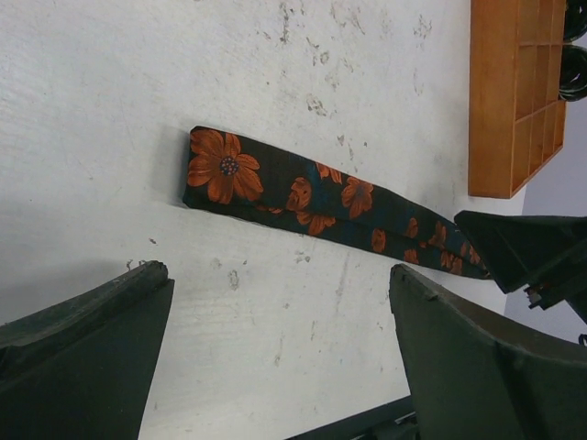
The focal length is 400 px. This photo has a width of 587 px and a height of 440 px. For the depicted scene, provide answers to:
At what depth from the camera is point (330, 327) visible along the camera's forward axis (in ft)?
0.99

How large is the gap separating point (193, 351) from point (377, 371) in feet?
0.73

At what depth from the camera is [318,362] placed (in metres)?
0.29

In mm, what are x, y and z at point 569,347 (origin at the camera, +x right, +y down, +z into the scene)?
(51, 24, 72)

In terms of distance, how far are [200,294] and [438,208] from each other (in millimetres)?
311

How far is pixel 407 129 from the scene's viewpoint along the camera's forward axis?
35.8 centimetres

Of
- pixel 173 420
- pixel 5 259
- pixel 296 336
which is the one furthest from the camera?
pixel 296 336

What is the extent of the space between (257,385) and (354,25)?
25.3 centimetres

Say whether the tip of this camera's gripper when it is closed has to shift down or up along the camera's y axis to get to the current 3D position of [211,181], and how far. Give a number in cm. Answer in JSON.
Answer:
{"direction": "up", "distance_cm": 3.7}

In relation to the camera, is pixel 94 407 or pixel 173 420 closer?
pixel 94 407

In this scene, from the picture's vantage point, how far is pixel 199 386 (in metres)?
0.21

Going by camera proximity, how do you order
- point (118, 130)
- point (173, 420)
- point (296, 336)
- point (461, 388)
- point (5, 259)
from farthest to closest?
point (296, 336) > point (173, 420) > point (118, 130) > point (5, 259) > point (461, 388)

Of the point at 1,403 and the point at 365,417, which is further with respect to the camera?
the point at 365,417

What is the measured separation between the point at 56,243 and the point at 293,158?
0.413ft

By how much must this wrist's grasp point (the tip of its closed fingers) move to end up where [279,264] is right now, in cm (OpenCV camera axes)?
(-0.3, 0.9, 10.1)

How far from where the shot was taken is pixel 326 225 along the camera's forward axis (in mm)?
270

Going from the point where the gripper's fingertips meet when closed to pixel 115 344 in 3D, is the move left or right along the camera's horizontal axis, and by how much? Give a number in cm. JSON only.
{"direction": "left", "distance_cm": 4.1}

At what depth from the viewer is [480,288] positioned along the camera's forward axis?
59.0cm

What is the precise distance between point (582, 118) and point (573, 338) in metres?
0.41

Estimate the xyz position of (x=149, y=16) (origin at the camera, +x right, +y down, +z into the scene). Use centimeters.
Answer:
(-6.2, -8.7, 17.0)

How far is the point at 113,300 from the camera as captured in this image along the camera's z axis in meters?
0.10

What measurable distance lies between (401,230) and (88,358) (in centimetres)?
29.2

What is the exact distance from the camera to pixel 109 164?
6.47 inches

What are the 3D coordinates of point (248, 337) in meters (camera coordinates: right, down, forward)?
(-0.027, 0.071, 0.237)

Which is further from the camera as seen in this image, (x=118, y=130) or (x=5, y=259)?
(x=118, y=130)

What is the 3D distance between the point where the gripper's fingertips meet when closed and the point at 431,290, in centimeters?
5.9

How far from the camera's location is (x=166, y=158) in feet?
0.60
